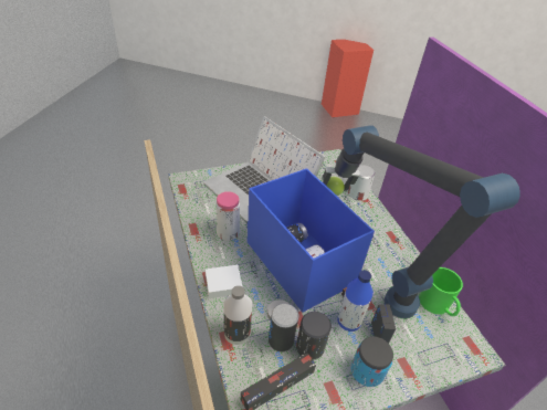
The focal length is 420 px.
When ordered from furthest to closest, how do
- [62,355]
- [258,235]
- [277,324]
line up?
[62,355] > [258,235] > [277,324]

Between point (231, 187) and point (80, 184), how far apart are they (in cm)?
162.7

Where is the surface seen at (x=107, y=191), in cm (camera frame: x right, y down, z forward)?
(-104.2, -8.2, 266.7)

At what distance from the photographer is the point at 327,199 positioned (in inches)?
47.50

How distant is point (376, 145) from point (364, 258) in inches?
12.02

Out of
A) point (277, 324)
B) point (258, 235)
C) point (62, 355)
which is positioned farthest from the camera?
point (62, 355)

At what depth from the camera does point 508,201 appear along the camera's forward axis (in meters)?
0.784

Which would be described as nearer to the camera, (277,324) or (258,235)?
(277,324)

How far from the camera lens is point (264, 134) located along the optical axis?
1534 millimetres

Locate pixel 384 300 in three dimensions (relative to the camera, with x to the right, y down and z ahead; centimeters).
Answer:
(31.4, 27.0, 117.9)

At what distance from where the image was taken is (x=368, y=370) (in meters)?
0.943

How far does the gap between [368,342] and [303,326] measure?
6.19 inches

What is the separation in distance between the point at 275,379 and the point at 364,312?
0.908 feet

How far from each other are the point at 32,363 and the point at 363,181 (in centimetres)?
159.5

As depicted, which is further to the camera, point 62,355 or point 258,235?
point 62,355

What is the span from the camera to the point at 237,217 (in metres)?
1.260

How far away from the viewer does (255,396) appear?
3.013 ft

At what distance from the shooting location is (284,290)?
1.188 meters

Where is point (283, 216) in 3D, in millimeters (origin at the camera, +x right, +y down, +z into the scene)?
(32, 35, 1330)

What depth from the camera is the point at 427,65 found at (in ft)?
5.135

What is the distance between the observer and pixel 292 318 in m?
0.979

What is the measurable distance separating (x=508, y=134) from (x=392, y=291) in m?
0.603
